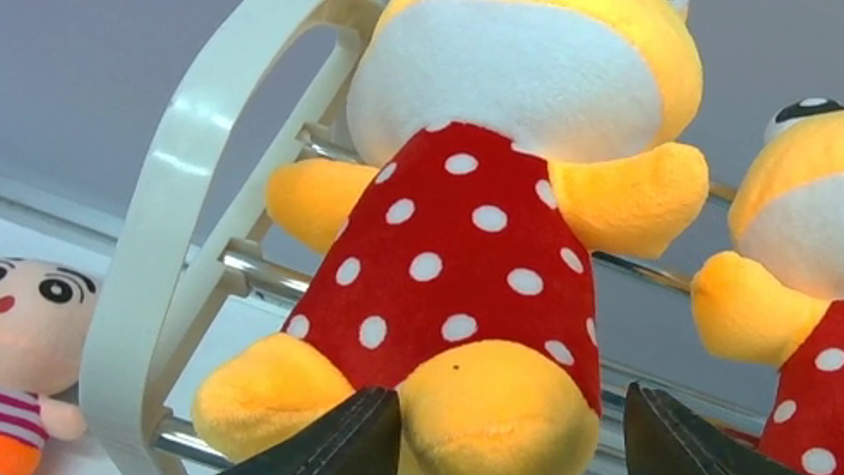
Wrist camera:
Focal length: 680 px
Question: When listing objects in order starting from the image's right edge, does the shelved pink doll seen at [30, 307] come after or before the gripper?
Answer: After

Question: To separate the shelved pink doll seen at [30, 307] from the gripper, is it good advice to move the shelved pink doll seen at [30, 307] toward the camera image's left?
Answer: Yes

